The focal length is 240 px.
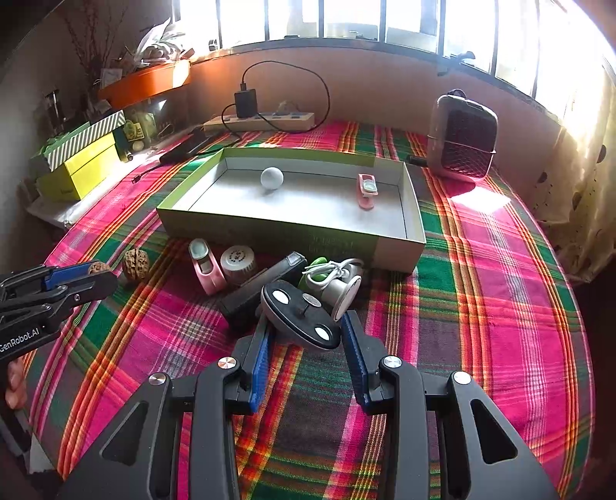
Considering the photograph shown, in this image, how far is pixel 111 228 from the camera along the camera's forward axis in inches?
9.42

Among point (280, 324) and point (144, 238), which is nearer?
point (280, 324)

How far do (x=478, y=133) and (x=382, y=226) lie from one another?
0.759 feet

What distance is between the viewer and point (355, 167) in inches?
10.80

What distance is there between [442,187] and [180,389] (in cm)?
35.9

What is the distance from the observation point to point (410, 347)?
0.466 feet

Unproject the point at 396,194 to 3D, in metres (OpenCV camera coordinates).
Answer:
(0.108, -0.076, 0.263)

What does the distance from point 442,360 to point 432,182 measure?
10.25 inches

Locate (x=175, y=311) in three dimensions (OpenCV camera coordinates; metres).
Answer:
(-0.102, 0.042, 0.162)

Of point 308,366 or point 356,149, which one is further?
point 356,149

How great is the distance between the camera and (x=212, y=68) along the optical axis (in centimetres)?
45.9

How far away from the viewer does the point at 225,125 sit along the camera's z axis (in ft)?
1.470

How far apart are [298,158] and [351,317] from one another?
23.5 cm

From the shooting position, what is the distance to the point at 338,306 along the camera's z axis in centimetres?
13.9

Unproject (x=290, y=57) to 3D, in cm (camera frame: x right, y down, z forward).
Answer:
(-3.9, -48.3, 41.8)

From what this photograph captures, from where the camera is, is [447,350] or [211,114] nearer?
[447,350]

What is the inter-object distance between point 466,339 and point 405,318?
0.179ft

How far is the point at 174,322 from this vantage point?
155 mm

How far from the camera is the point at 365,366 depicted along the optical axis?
7.5 centimetres

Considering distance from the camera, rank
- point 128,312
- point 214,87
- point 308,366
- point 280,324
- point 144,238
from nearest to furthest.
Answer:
point 280,324 → point 308,366 → point 128,312 → point 144,238 → point 214,87

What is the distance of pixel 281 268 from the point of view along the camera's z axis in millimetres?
157

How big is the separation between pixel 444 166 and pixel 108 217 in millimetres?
506

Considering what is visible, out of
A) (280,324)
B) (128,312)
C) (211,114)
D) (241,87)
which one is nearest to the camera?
(280,324)
